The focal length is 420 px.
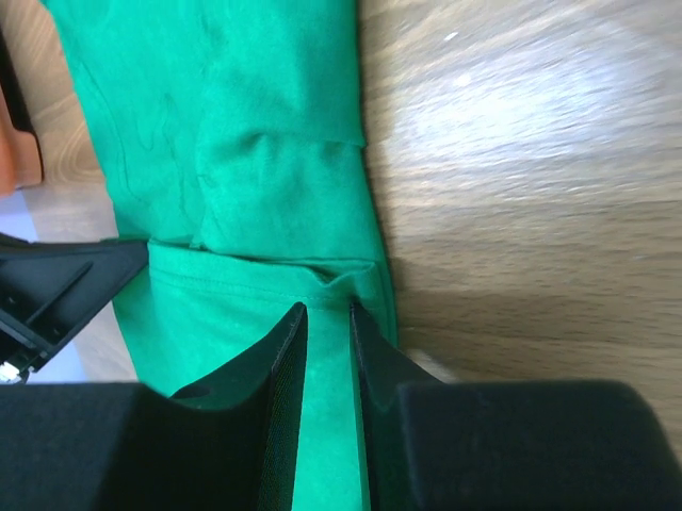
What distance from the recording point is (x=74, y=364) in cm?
68.1

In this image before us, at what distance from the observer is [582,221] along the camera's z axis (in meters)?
0.095

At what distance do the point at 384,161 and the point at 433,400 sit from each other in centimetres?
10.3

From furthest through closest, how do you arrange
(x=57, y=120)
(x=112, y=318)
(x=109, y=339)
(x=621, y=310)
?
(x=109, y=339) → (x=112, y=318) → (x=57, y=120) → (x=621, y=310)

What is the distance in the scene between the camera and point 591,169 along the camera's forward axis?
9.1 centimetres

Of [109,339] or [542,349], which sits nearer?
[542,349]

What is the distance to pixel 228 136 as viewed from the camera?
156mm

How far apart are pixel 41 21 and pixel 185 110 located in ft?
0.754

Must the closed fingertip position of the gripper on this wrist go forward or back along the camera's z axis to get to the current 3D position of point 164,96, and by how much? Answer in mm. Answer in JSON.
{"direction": "forward", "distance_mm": 56}

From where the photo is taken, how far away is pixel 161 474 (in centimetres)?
4.5

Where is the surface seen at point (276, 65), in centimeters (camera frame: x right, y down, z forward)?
(-2.2, -6.2, 13.3)

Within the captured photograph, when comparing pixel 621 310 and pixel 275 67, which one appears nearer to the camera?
pixel 621 310

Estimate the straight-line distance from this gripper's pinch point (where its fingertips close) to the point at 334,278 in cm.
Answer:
1.3

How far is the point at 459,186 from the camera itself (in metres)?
0.114

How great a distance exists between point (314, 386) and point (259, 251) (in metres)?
0.060

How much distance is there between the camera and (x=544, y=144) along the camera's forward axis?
9.6cm

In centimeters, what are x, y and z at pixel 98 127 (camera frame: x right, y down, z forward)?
(-16.0, -8.5, 27.1)

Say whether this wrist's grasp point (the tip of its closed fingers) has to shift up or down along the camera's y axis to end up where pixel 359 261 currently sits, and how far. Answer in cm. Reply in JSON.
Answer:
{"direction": "up", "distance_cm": 1.8}

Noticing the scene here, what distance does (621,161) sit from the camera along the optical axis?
0.087 metres

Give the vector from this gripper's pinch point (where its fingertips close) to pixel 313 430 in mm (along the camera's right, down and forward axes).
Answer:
(-7, 55, 30)

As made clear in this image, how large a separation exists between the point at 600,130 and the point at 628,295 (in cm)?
3.7

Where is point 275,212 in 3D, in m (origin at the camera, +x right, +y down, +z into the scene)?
(-0.026, -0.017, 0.158)

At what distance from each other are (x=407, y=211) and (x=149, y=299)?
21.0 centimetres

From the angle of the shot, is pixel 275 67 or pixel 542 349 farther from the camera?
pixel 275 67

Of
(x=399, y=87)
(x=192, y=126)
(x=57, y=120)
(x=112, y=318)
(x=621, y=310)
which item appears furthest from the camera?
(x=112, y=318)

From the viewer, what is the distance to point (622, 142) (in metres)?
0.086

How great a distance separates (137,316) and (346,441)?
0.625 feet
